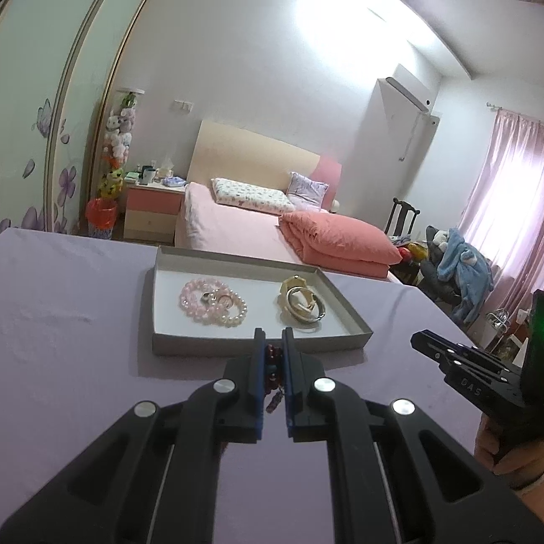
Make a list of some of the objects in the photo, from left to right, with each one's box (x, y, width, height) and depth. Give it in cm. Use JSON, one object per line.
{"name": "red trash bin", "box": [85, 198, 33, 41], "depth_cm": 150.0}
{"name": "shallow white box", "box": [152, 247, 220, 110], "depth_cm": 46.8}
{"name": "pink bed", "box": [175, 183, 126, 81], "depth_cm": 139.5}
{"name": "white patterned pillow", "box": [211, 178, 84, 37], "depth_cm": 179.5}
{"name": "pink folded quilt", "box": [279, 211, 122, 67], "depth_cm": 135.0}
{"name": "white patterned pillow", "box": [286, 172, 43, 39], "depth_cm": 229.9}
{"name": "white air conditioner", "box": [379, 64, 56, 49], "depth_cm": 200.1}
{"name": "blue blanket", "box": [438, 228, 56, 97], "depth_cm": 161.2}

